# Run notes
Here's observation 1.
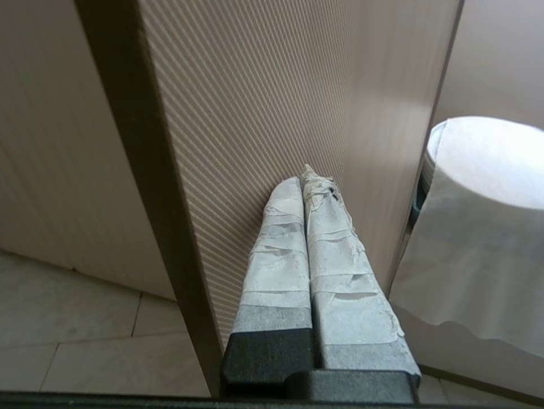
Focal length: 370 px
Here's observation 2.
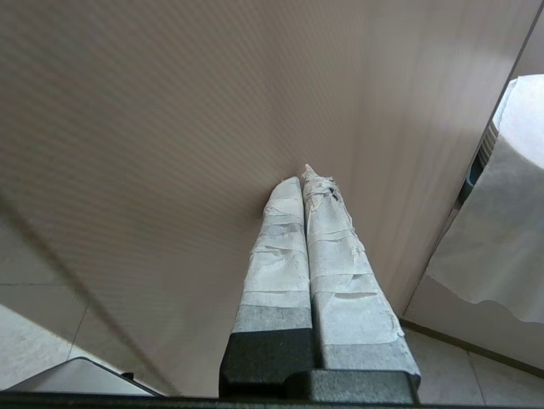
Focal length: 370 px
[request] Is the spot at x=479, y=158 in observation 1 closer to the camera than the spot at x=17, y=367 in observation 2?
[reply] Yep
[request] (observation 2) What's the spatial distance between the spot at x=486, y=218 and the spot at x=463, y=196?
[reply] 48mm
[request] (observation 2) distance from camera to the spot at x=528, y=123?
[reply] 503mm
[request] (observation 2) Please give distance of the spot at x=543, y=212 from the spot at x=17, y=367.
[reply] 1066mm
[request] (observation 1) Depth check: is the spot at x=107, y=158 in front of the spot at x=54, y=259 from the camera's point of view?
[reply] Yep
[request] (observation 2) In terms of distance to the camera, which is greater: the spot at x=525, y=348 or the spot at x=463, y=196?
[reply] The spot at x=525, y=348
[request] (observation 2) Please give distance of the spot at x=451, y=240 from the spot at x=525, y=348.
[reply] 324mm
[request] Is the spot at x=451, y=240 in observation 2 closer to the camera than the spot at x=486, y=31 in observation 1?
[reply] Yep
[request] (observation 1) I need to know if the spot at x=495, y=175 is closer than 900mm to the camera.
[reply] Yep
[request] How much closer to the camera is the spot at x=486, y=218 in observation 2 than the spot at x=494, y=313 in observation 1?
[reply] 99mm
